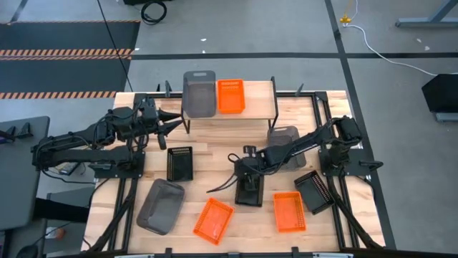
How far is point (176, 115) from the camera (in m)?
0.801
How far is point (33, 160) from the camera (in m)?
0.742
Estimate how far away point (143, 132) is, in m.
0.746
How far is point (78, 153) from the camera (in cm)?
82.7
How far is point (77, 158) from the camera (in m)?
0.817
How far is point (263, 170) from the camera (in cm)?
79.4
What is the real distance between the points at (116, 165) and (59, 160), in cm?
18.7
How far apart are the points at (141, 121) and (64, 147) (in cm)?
25.5
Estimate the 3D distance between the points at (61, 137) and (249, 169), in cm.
61.6
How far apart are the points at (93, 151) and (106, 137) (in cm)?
22.5
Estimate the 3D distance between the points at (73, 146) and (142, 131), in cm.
22.5
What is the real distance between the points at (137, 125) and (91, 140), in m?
0.138
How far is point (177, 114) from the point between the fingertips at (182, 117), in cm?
2.1
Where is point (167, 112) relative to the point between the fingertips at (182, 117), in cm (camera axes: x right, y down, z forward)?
-4.7, -1.7, -1.4
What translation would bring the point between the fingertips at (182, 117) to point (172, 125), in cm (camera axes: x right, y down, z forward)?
-2.7, 2.8, -3.4
